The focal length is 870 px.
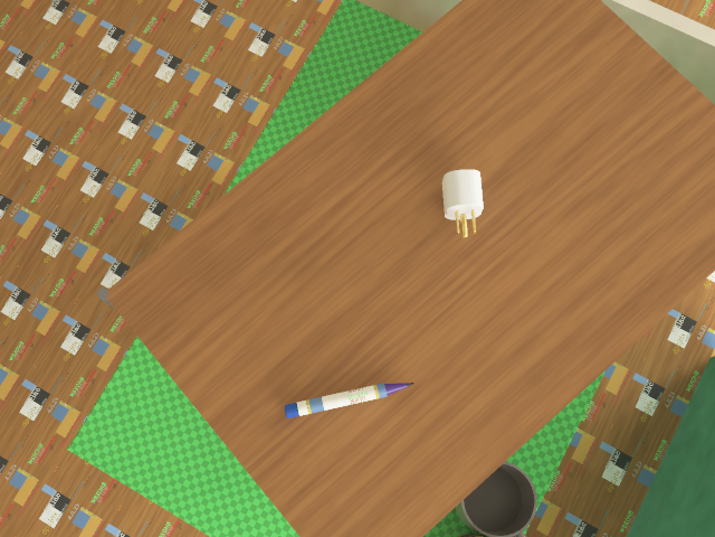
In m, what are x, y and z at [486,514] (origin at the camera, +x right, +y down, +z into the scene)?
(0.163, 0.310, 1.104)

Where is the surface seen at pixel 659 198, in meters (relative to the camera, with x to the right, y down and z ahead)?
(0.243, -0.056, 0.707)

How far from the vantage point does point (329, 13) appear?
216.6 centimetres

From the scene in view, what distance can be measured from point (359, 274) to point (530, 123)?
191mm

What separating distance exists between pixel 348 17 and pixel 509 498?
715mm

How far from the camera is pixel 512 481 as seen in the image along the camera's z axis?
1113 mm

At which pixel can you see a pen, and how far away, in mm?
(342, 398), 659 mm

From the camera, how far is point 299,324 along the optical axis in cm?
68.4

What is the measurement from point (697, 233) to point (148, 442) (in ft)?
2.43

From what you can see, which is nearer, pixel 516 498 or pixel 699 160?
pixel 699 160

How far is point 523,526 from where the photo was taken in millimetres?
1023

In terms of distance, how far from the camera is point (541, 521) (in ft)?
6.12

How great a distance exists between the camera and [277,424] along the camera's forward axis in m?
0.67

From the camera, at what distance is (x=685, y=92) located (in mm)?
730

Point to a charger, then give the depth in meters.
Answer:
(463, 197), 0.669 meters

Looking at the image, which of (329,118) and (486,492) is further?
(486,492)

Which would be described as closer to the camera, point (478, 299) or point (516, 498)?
point (478, 299)

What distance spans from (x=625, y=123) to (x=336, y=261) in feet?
0.86

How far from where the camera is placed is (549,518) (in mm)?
1868
